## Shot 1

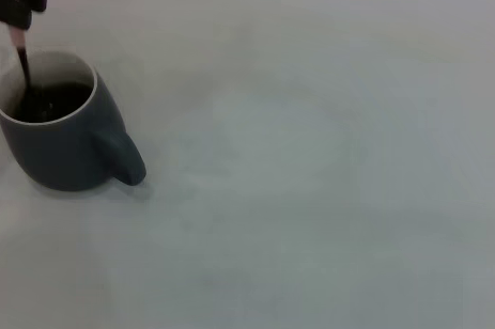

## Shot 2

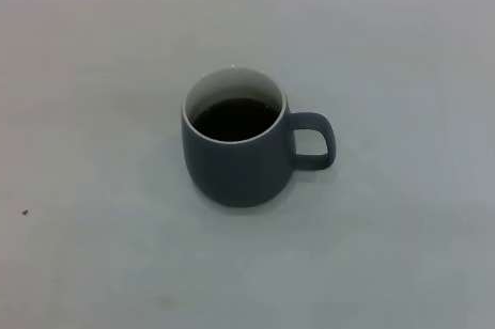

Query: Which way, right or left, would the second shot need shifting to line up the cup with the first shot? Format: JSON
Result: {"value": "left"}
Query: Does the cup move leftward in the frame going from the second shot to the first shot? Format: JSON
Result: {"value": "yes"}
